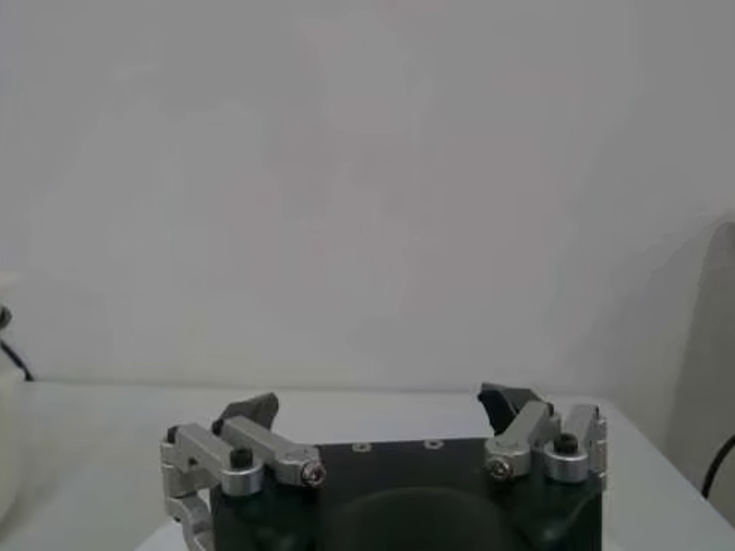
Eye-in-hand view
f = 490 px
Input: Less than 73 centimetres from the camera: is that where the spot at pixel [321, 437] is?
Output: Yep
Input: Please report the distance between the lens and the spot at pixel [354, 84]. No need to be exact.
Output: 52 centimetres
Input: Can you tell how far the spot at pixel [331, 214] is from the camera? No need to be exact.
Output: 56 centimetres
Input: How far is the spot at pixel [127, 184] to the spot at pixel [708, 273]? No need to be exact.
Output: 66 centimetres
